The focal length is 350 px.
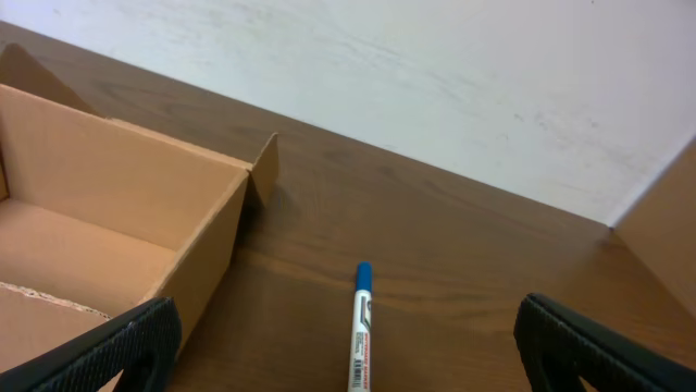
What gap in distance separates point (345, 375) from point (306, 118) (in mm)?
418

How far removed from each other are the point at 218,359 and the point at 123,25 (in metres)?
0.532

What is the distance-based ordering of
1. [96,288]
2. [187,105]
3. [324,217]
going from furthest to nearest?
[187,105]
[324,217]
[96,288]

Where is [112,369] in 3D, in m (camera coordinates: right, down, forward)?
(-0.046, 0.035, 0.070)

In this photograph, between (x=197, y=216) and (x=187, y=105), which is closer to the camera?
(x=197, y=216)

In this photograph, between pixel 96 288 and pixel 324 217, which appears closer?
pixel 96 288

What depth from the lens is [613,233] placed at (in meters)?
0.632

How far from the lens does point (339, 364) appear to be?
0.262 metres

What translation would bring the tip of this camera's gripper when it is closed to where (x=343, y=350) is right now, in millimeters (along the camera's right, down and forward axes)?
(-1, 85, 177)

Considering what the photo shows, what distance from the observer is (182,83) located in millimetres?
563

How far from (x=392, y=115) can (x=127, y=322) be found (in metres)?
0.527

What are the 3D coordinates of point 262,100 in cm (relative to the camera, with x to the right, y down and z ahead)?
(-13.3, -15.1, 57.0)

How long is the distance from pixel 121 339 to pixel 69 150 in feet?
0.830

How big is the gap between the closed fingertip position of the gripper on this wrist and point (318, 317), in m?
0.206

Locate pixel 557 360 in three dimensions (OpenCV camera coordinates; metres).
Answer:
(0.049, 0.038, 0.080)

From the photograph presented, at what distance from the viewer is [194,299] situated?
220mm

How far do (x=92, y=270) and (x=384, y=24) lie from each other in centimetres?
44.8

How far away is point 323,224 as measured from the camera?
15.38 inches

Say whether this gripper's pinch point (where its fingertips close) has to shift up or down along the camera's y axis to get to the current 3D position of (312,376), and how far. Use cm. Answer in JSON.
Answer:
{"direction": "down", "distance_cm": 9.3}

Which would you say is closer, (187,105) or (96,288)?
(96,288)

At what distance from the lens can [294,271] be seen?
0.320 m

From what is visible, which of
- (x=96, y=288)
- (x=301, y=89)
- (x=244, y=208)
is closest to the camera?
(x=96, y=288)

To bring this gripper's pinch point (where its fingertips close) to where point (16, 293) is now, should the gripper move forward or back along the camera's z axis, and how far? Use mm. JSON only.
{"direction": "forward", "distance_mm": 32}

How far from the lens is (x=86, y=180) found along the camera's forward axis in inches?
10.64

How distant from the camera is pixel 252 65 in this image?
54.1 centimetres

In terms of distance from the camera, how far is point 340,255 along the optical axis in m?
0.358

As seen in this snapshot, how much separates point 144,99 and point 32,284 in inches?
12.59
